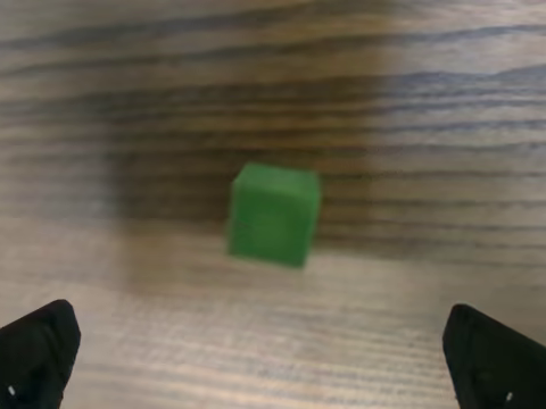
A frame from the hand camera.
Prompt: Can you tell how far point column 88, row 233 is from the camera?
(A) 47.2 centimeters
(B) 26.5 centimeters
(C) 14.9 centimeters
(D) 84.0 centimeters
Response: C

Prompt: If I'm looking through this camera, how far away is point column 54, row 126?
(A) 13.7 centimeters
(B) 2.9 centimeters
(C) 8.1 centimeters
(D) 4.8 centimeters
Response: A

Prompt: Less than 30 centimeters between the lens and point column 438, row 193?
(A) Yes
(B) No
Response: A

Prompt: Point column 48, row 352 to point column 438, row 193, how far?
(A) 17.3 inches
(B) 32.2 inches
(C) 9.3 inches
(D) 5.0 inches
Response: D

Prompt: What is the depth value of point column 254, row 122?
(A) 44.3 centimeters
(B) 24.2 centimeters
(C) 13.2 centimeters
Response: C

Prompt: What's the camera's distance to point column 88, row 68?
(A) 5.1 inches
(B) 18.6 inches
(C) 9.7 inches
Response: A

